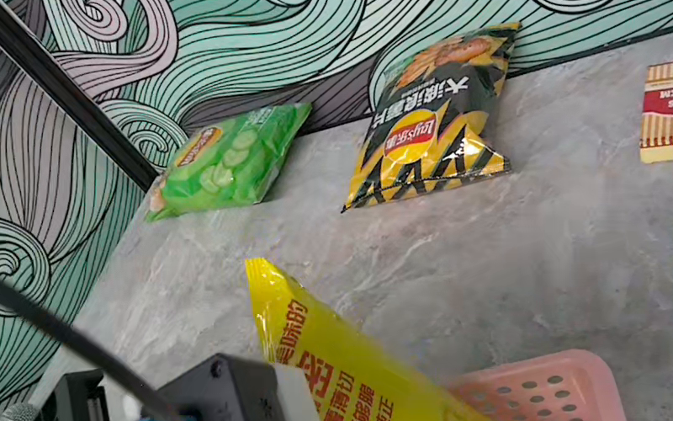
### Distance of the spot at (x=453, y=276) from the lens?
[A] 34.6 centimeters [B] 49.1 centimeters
B

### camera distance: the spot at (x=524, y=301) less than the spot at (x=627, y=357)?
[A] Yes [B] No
B

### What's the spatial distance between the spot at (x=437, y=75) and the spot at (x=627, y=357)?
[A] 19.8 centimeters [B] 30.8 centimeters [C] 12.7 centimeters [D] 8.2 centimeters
B

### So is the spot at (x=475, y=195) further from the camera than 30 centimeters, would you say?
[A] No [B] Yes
B

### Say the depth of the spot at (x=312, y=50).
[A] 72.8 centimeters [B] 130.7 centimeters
A

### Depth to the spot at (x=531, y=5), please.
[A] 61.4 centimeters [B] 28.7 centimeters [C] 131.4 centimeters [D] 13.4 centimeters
A

